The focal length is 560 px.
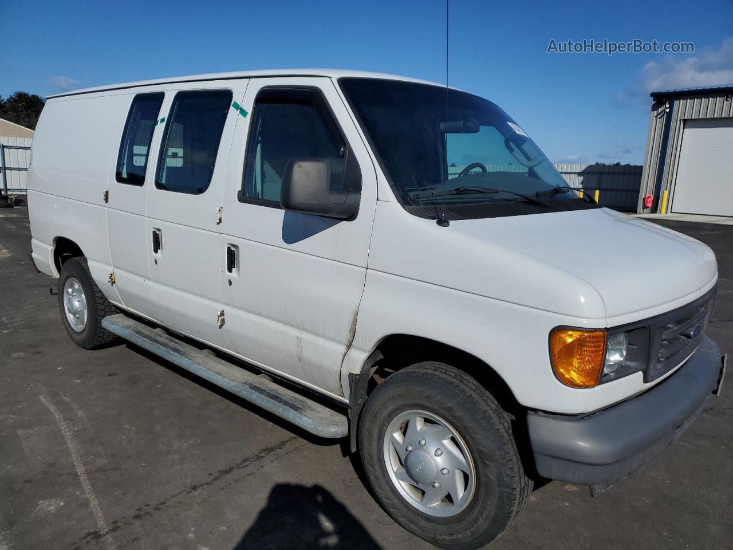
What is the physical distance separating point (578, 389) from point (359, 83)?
2.01 metres

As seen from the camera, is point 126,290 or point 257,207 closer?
point 257,207

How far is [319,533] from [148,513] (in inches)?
36.8

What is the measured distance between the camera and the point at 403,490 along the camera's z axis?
2885mm

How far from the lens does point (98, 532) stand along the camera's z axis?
9.39ft

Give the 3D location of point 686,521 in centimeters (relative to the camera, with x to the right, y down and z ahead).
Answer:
(174, 134, 306)

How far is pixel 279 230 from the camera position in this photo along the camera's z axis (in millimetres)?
3195

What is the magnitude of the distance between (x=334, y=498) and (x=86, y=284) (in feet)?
10.6

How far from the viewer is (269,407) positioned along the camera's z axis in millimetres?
3350

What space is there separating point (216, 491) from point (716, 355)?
2.95 meters

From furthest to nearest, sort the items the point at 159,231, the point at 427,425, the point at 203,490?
1. the point at 159,231
2. the point at 203,490
3. the point at 427,425

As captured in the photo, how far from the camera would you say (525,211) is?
299 centimetres

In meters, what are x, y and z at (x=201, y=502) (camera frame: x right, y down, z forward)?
(-0.92, 1.27, 3.13)

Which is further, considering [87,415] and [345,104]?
[87,415]

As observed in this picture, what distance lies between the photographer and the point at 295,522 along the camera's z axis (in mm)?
2979

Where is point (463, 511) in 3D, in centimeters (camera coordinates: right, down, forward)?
(46, 112, 266)

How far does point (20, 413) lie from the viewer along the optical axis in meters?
4.15

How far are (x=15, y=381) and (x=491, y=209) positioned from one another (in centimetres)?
422

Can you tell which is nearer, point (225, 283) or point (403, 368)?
point (403, 368)

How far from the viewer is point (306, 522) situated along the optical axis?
9.78 ft

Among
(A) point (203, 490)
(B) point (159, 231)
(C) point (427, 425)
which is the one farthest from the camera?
(B) point (159, 231)

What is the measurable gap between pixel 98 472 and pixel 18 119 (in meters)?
80.1

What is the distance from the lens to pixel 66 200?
5.08m
